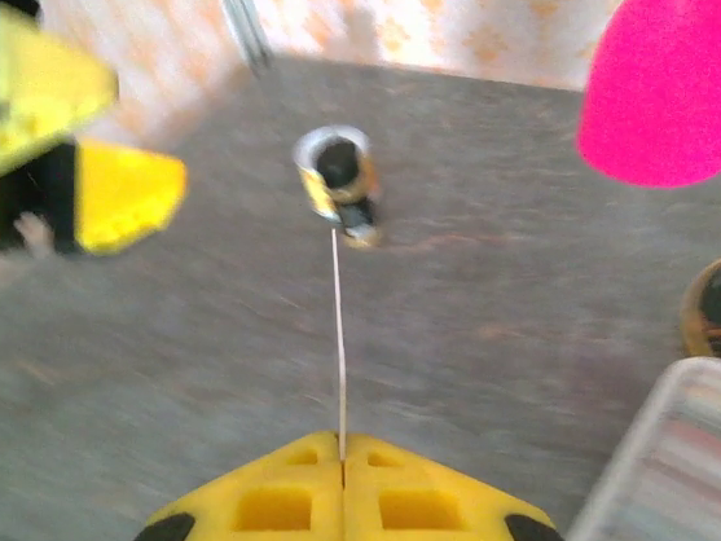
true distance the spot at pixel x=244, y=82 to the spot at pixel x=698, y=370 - 72.3 cm.
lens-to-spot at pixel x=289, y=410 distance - 39.7 cm.
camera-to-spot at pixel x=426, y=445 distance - 35.6 cm.
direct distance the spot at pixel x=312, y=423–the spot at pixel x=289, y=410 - 2.3 cm.
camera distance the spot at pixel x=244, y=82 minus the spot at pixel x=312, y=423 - 40.9 cm.
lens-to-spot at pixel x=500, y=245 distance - 45.9 cm.
